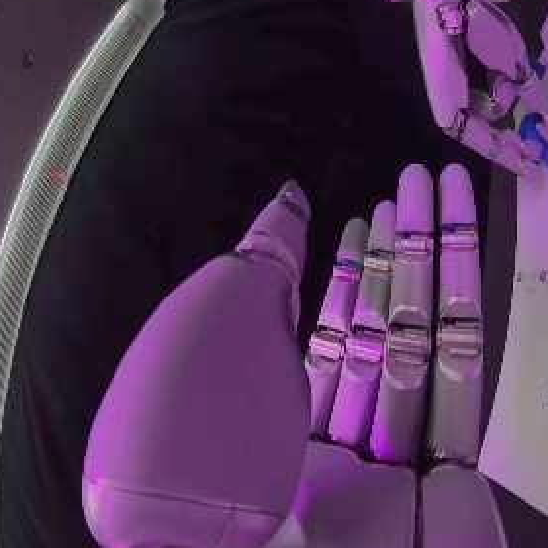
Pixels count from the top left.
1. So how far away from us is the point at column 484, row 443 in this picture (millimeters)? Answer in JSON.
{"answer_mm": 201}
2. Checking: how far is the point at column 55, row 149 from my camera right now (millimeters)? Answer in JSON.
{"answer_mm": 931}
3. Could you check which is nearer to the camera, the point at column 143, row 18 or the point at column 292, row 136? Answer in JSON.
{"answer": "point at column 292, row 136"}
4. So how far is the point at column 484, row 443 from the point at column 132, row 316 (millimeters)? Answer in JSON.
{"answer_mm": 762}
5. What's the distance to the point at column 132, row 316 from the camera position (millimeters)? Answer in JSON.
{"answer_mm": 667}
